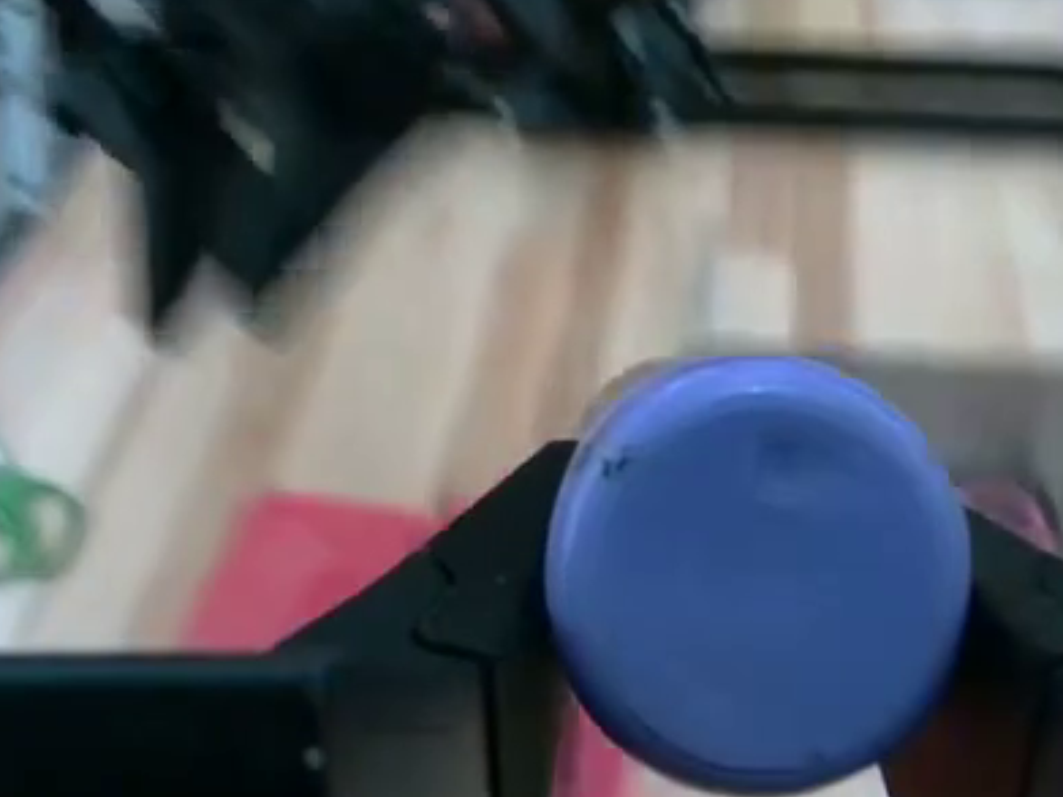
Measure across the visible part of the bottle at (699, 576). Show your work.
Physical size ≈ 3.4 cm
Opposite edges: (542, 576), (969, 576)
Size in pixels = 969 - 542 = 427 px
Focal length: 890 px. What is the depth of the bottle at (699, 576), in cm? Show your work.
Distance from the camera = focal length × physical size / size in pixels = 890 × 3.4 / 427 = 7.1 cm
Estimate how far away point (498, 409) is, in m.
0.481
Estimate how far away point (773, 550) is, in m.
0.069
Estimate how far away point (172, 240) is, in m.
0.258
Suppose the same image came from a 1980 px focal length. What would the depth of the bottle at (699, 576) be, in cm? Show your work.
Distance from the camera = focal length × physical size / size in pixels = 1980 × 3.4 / 427 = 15.8 cm
